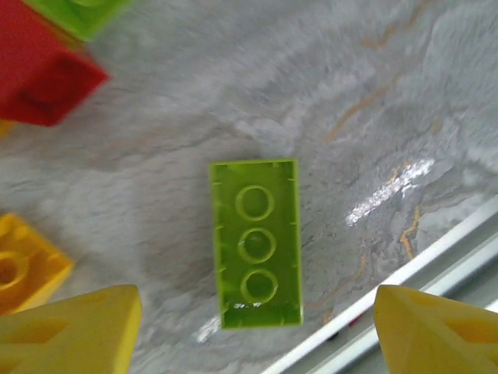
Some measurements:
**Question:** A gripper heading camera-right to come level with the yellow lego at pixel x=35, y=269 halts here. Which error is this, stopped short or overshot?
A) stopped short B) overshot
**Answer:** B

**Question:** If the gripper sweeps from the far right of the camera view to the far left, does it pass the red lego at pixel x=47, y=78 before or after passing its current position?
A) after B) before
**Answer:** A

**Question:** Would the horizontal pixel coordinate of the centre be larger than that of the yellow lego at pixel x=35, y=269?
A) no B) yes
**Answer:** B

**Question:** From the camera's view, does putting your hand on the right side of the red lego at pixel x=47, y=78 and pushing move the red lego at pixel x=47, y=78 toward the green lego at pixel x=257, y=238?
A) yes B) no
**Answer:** B

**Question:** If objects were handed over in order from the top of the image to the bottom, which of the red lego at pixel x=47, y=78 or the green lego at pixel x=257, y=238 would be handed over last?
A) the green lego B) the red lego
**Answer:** A

